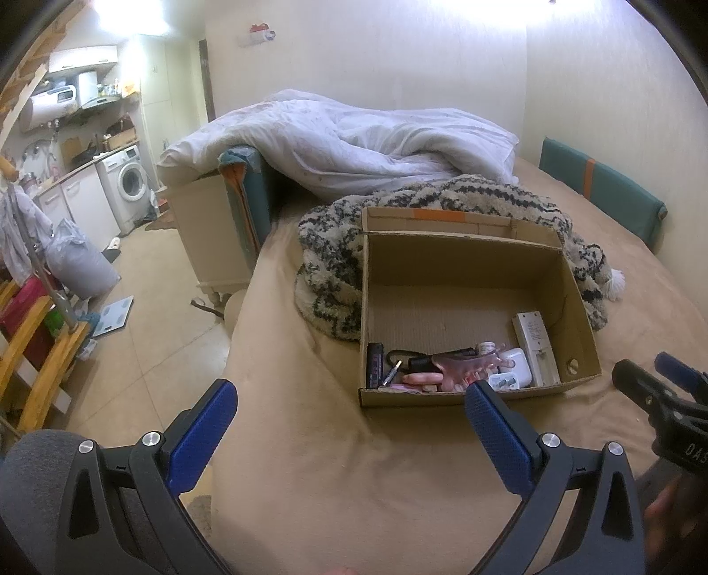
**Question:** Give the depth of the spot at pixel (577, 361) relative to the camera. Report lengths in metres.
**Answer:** 0.253 metres

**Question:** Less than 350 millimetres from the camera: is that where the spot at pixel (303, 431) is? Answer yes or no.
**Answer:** yes

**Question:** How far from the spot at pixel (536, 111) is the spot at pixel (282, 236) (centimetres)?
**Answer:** 191.3 centimetres

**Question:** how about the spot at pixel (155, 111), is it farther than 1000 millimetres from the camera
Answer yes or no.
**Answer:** yes

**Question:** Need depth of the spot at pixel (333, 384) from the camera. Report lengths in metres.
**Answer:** 0.319 metres

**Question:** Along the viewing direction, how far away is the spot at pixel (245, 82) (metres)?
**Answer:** 1.208 metres

